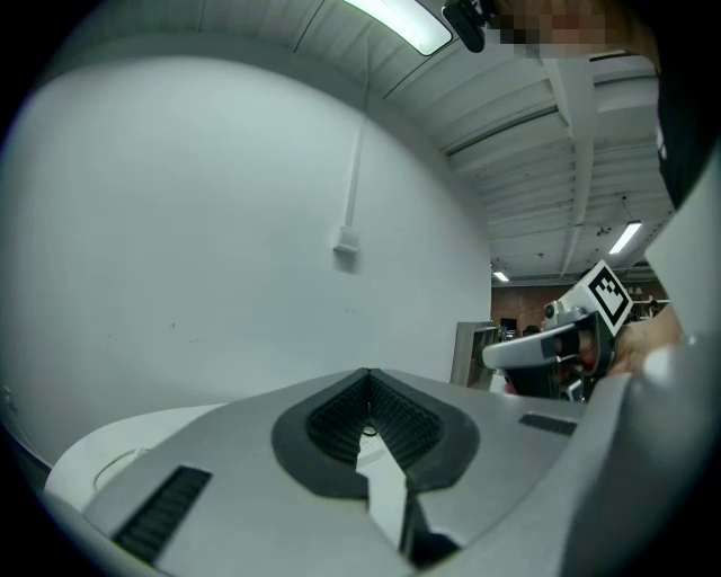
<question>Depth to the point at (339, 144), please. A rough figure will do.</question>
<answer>25 inches</answer>
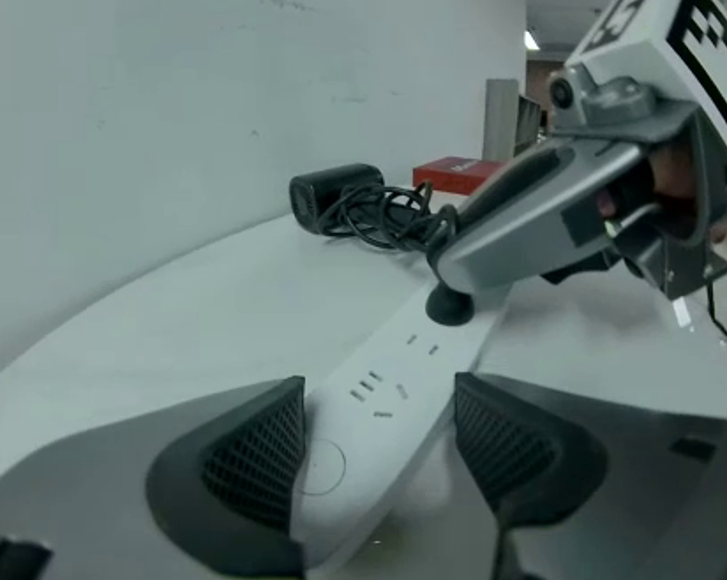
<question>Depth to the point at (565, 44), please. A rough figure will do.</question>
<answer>112 inches</answer>
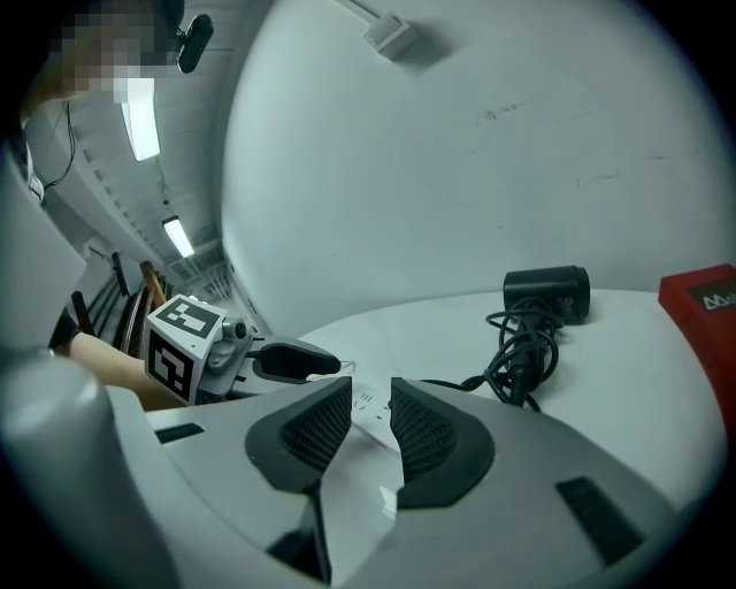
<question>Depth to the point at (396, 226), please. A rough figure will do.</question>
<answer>16 inches</answer>
